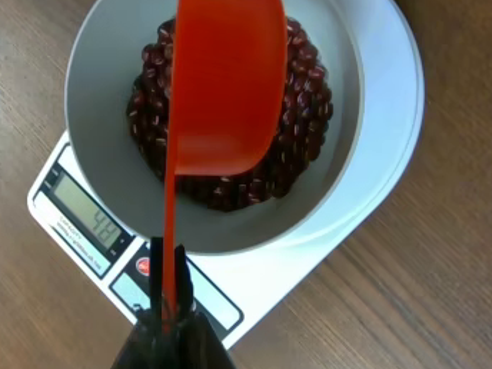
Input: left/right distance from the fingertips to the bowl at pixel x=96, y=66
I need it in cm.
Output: left by 3.8 cm
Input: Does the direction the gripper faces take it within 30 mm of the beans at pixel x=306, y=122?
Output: no
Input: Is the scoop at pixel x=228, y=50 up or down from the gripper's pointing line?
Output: up
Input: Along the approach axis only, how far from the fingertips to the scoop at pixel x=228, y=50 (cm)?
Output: 1.7 cm
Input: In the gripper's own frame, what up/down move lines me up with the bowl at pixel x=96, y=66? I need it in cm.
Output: up by 2.4 cm
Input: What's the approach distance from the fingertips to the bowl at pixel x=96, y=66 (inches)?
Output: 5.3 in
